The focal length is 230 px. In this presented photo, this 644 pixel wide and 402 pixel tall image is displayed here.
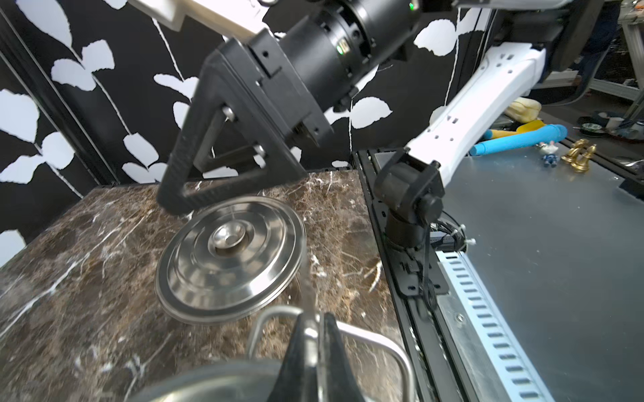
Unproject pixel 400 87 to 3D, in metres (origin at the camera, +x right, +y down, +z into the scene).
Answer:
(0.209, -0.249, 0.557)

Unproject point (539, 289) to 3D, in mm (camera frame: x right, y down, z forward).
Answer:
(314, 125, 316)

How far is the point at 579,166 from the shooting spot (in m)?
0.497

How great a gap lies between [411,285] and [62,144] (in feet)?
2.800

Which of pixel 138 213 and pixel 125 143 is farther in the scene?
pixel 125 143

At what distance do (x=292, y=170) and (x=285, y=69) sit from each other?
0.149 feet

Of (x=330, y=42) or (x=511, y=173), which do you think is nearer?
(x=330, y=42)

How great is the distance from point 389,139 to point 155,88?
607 millimetres

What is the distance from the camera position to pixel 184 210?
0.126m

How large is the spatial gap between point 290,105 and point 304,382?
0.103 meters

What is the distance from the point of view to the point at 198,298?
0.342 meters

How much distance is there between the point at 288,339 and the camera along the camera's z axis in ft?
0.968

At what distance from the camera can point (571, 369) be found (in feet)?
0.818

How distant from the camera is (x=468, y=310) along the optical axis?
0.996 ft

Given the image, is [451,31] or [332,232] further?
[451,31]

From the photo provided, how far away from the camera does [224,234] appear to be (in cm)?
40.9

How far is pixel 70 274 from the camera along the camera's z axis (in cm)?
39.8

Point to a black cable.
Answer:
(427, 257)
